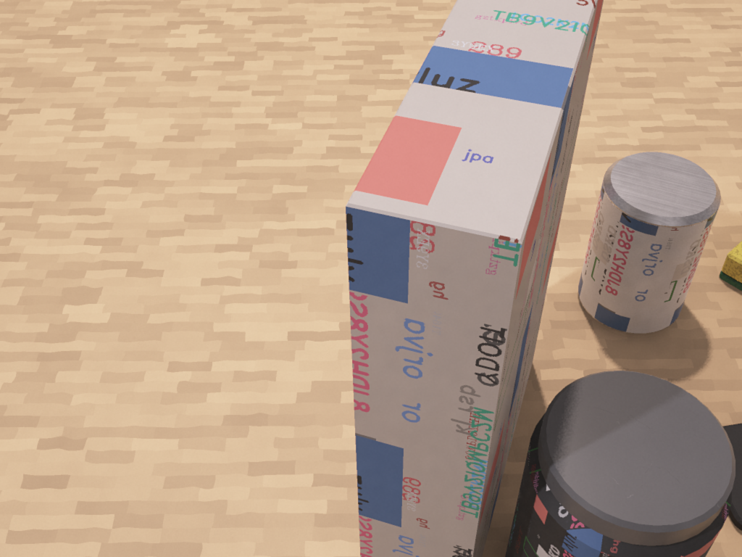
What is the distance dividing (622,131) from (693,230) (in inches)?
10.36

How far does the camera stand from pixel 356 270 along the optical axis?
0.276 metres

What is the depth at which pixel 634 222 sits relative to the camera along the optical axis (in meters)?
0.537

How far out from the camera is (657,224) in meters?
0.530

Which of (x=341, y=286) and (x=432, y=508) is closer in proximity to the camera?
(x=432, y=508)

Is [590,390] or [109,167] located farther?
[109,167]

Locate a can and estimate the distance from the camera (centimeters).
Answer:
(646, 241), 54.1 centimeters

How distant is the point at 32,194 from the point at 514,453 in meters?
0.456

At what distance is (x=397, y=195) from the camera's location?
0.851ft

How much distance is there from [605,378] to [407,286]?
0.158 metres

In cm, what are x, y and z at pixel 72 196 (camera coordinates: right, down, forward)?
(-25.1, -6.9, 72.0)

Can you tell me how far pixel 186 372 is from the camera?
23.13 inches

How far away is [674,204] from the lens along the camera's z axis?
0.537m

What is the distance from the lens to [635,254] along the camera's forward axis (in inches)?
21.76

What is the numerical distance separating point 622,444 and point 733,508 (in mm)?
183

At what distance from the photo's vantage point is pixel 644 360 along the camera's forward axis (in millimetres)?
590

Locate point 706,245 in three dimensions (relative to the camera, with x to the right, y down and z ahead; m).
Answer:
(0.263, -0.026, 0.670)
